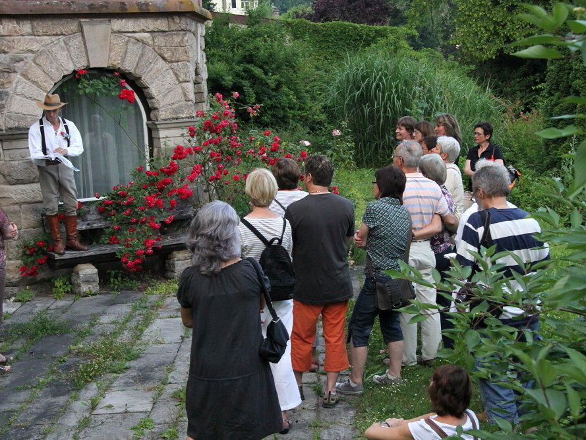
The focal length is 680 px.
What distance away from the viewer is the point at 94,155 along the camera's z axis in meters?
8.69

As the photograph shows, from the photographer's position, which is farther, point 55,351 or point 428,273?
point 55,351

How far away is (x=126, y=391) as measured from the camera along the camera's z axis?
530 cm

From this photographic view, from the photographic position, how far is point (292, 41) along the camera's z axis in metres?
19.0

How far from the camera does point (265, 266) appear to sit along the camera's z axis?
4380mm

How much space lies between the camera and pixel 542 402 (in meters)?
1.53

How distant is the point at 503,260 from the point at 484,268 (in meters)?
1.40

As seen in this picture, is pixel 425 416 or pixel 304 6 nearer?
pixel 425 416

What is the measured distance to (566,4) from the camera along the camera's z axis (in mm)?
1364

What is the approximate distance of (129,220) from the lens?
816cm

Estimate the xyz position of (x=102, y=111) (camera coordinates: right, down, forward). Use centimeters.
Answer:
(-245, -139, 868)

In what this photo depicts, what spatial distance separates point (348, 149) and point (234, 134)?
175 inches

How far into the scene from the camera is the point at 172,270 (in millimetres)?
8444

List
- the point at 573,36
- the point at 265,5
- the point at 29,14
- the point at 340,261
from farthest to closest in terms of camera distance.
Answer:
the point at 265,5 > the point at 29,14 > the point at 340,261 > the point at 573,36

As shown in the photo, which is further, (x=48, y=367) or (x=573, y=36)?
(x=48, y=367)

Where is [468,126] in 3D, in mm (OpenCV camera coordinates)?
(3366, -1778, 13013)

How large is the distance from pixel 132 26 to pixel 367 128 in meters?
6.11

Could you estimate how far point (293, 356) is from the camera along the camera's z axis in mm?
4927

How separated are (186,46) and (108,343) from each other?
410 centimetres

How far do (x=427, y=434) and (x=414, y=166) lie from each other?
257 centimetres

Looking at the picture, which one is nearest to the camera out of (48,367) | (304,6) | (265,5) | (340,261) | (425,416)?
(425,416)

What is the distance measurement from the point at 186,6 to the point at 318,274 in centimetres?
503

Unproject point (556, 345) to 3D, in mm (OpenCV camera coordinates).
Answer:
(744, 354, 1929)
